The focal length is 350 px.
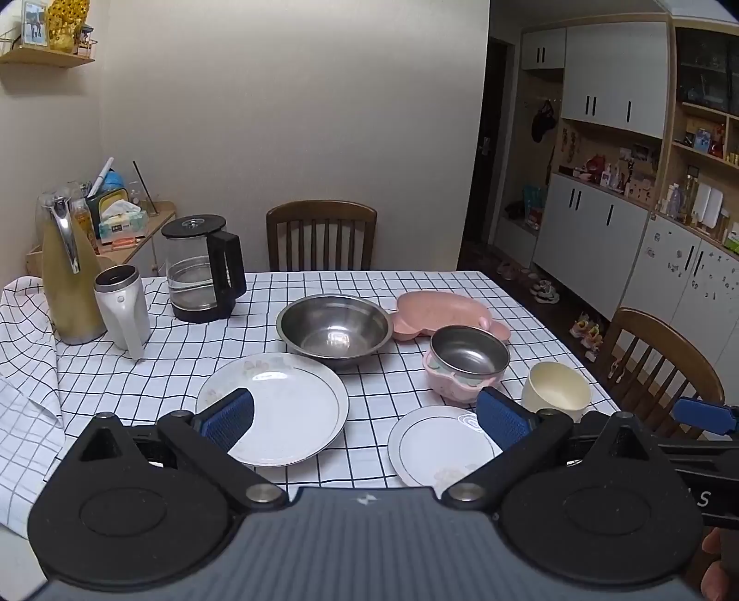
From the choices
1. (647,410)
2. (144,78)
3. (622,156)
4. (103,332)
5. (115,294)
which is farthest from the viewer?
(622,156)

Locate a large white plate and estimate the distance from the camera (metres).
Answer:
(281,407), 0.452 metres

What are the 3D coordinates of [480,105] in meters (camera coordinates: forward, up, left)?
(1.261, 0.882, -0.498)

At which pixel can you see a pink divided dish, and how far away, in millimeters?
[439,312], 701 millimeters

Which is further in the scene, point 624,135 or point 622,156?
point 622,156

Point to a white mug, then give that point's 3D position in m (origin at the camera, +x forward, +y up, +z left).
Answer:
(122, 310), at (0.446, -0.003, 0.381)

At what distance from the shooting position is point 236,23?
0.908m

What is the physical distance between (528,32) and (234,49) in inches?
106.27

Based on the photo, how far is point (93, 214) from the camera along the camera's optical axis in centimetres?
82.6

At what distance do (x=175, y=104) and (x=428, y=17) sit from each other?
3.499 ft

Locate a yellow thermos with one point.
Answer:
[69, 282]

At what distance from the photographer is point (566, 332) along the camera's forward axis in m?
2.075

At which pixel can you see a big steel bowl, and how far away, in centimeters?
(335, 328), 62.3 centimeters

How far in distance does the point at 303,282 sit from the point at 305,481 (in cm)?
49.7

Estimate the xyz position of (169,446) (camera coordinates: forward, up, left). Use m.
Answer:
(0.077, -0.037, 0.053)

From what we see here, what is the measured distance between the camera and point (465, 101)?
1.244m

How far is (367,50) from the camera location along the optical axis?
1.079m

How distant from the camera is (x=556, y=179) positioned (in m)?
2.268

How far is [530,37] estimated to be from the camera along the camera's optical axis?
208.5cm

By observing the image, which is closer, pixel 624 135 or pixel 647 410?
pixel 647 410

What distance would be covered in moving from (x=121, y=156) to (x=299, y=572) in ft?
5.045

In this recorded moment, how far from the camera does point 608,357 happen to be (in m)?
0.847

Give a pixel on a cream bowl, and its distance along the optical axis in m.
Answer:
[556,386], 0.499 m
